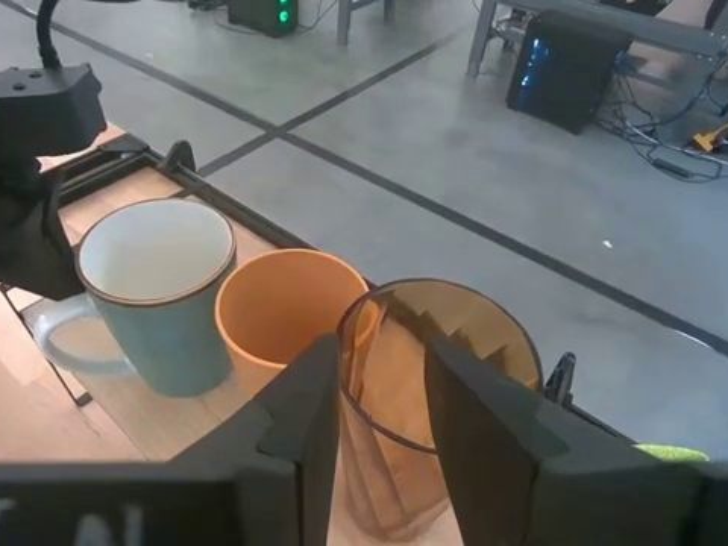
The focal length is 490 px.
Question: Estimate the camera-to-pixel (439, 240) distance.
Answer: 6.7 feet

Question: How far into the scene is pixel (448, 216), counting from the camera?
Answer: 7.1 feet

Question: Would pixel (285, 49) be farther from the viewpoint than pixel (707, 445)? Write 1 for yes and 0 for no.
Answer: 1

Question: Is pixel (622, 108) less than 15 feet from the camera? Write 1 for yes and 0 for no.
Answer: 1

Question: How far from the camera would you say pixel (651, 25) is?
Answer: 8.1 feet

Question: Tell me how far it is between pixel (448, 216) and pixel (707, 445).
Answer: 3.9 feet

